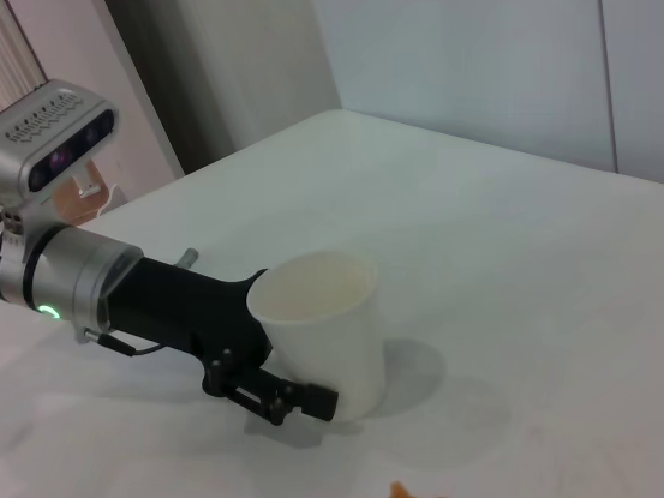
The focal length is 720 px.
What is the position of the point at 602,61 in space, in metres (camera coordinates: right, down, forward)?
(0.204, -0.141, 0.552)

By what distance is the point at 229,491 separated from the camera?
0.405 metres

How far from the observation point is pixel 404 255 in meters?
0.578

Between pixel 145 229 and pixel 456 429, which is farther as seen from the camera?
pixel 145 229

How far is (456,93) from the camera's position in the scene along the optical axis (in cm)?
71.5

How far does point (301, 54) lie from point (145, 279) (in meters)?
0.840

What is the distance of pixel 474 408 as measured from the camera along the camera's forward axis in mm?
409

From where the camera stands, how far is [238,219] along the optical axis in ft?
2.400

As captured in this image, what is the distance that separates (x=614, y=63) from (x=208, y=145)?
1.386 meters

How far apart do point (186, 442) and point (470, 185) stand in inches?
13.42

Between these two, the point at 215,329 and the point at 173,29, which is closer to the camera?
the point at 215,329

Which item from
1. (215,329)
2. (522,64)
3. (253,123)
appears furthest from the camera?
(253,123)

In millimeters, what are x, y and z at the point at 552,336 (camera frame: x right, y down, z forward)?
(136, 54, 445)

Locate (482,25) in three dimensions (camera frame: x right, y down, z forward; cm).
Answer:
(13.1, -19.5, 63.9)

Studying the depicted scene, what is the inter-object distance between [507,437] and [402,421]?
0.061 meters

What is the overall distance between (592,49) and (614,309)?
0.705 ft

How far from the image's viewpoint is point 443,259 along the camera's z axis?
55.6 cm

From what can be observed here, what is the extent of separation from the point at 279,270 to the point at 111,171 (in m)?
1.903

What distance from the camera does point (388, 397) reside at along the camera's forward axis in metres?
0.436

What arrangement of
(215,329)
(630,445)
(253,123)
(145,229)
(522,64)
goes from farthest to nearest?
(253,123)
(145,229)
(522,64)
(215,329)
(630,445)

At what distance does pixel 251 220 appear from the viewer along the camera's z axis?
719mm

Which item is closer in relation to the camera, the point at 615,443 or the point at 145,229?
the point at 615,443

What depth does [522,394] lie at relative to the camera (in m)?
0.409
